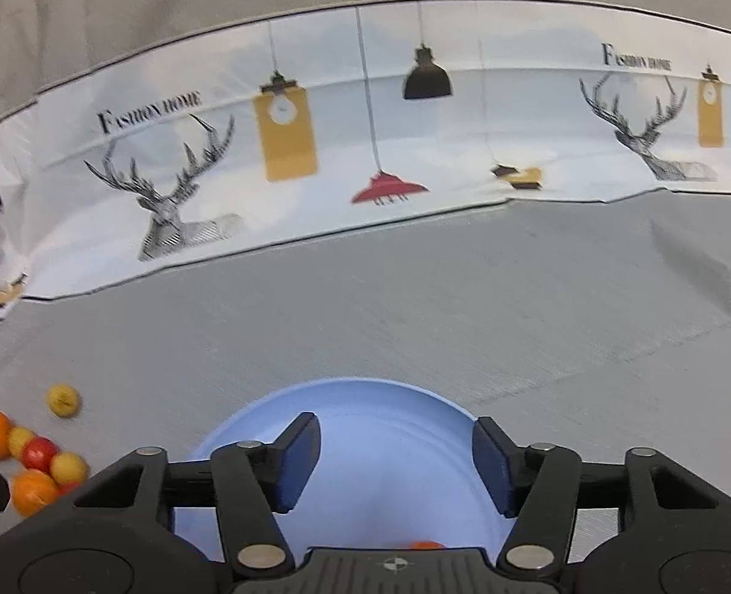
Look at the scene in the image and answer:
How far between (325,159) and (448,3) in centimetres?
23.8

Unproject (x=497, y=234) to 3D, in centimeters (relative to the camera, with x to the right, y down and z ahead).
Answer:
(12.1, -5.9, 40.7)

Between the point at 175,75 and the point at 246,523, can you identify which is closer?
the point at 246,523

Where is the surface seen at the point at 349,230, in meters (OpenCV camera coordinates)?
(-0.016, -0.064, 0.435)

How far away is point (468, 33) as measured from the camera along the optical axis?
45.8 centimetres

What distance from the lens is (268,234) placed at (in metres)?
0.45

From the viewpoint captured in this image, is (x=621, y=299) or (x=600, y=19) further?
(x=600, y=19)

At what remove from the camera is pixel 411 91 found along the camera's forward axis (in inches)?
19.32

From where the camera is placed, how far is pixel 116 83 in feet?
1.41

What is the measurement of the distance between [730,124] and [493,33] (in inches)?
17.22

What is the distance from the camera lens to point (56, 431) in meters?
0.29

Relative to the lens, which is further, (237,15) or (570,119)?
(570,119)

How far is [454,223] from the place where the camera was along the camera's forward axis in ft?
1.40

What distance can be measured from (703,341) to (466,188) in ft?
0.93

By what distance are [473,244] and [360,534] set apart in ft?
0.88

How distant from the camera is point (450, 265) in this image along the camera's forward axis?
15.12 inches

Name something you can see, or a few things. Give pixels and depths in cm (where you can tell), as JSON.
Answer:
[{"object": "grey cloth", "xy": [584, 306], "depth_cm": 33.6}, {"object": "light blue bowl", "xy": [377, 409], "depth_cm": 27.6}, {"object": "red-orange fruit", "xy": [426, 545]}]

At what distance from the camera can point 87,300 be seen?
403 mm
